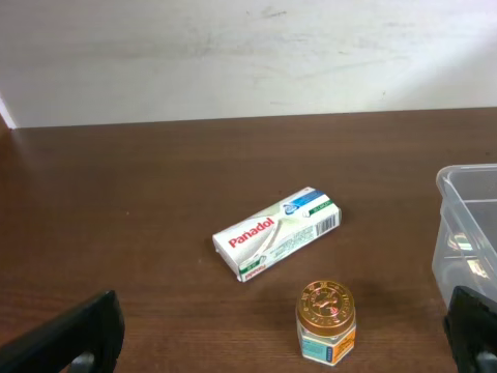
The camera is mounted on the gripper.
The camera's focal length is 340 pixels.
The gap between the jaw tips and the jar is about 5.4 inches.
